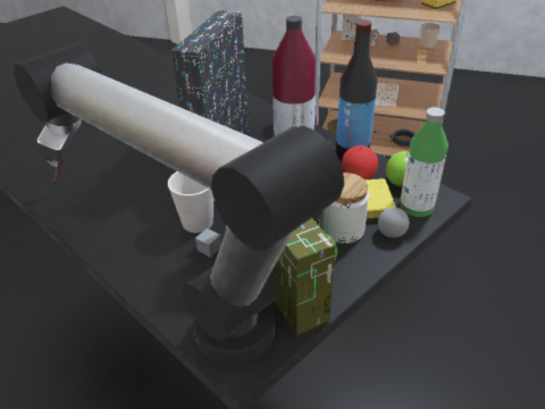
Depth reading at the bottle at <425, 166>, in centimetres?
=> ~97.7 cm
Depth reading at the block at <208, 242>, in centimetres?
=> ~96.3 cm
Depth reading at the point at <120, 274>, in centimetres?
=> ~95.1 cm
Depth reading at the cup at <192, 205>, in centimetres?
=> ~97.7 cm
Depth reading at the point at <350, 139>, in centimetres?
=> ~115.5 cm
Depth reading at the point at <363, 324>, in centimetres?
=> ~185.7 cm
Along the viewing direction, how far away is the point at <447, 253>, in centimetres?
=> ~211.6 cm
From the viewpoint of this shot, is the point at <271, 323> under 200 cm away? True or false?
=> true
